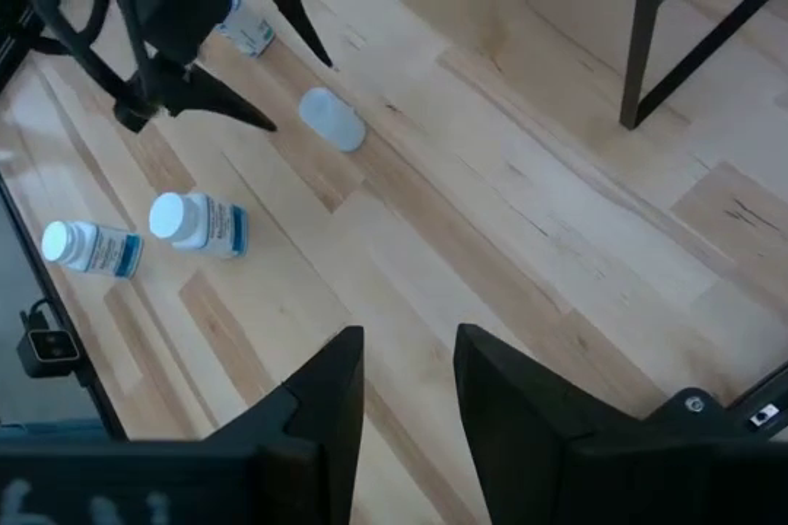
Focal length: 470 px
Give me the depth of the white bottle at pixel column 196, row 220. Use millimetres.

~395 mm

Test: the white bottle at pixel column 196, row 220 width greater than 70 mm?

No

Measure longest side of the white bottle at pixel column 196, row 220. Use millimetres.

~88 mm

